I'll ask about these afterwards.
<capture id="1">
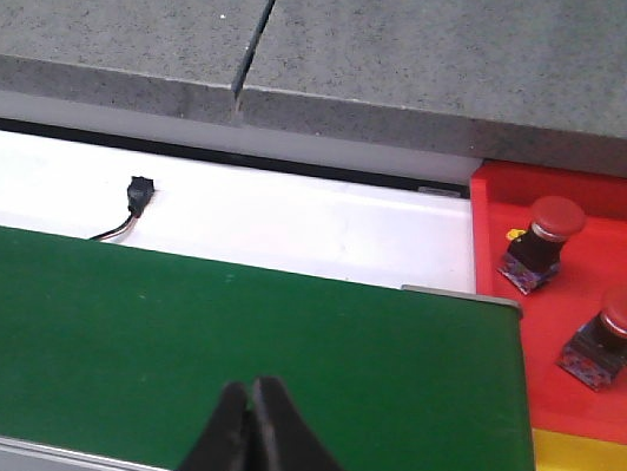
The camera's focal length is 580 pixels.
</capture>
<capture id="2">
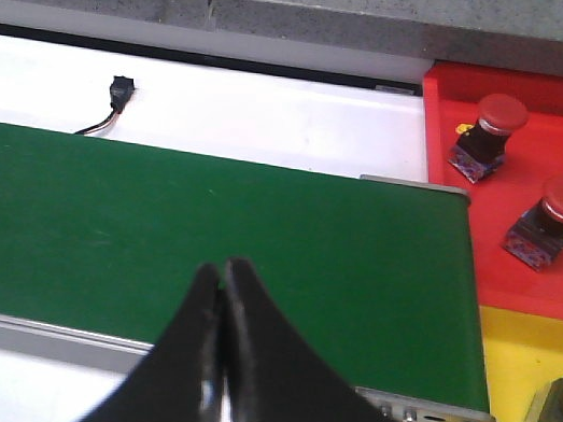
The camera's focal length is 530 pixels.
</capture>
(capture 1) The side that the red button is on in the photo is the right.
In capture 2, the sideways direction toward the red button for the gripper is right.
